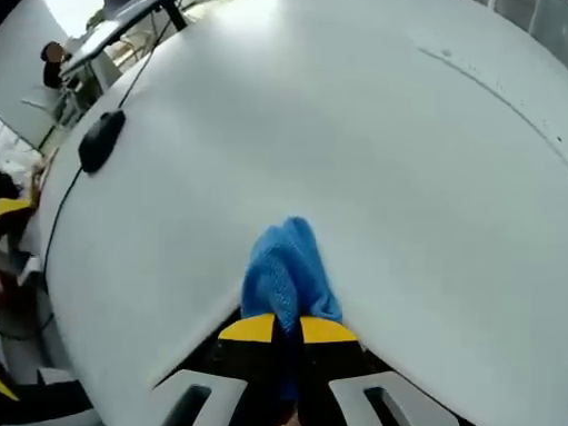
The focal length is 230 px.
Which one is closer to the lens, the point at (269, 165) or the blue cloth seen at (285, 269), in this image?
the blue cloth seen at (285, 269)
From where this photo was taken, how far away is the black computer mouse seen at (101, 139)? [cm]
22.8 cm
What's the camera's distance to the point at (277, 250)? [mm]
123 mm
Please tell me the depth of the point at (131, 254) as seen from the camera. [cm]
17.6 cm
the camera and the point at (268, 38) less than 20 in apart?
yes
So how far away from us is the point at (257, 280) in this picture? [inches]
4.8 in
